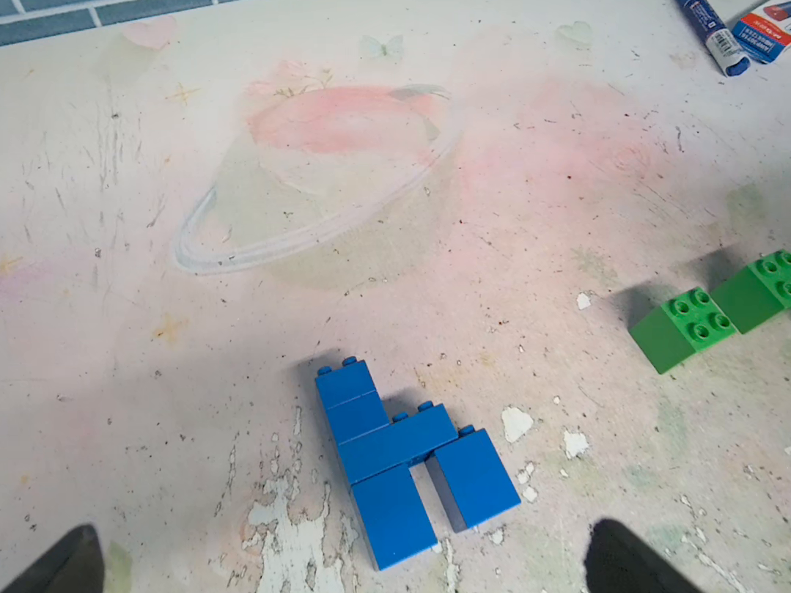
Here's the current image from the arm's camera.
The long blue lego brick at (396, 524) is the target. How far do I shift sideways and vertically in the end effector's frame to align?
right: 2.6 centimeters / down: 14.0 centimeters
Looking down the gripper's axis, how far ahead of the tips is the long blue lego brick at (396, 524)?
10.1 centimeters
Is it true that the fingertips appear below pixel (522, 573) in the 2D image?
no
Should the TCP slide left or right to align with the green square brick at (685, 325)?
right
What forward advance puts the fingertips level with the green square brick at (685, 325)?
17.7 centimeters
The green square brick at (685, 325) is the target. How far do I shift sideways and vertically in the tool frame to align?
right: 20.1 centimeters / down: 8.1 centimeters
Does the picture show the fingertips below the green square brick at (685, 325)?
yes
